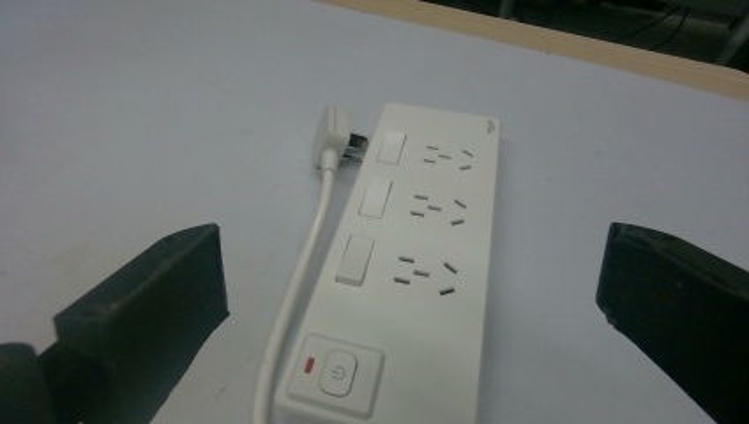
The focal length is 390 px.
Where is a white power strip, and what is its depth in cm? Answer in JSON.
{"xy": [384, 366], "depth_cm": 17.1}
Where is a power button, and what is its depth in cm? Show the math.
Position in the image: (340, 366)
Edge pixels: (324, 369), (354, 377)
Size in pixels = √((354 − 324)² + (377 − 369)²) = 31 px
Actual size ≈ 1.4 cm
Distance = focal length × actual size ÷ size in pixels = 390 × 1.4 ÷ 31 = 17.6 cm
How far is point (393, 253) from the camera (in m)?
0.207
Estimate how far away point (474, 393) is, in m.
0.164
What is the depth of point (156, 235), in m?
0.245
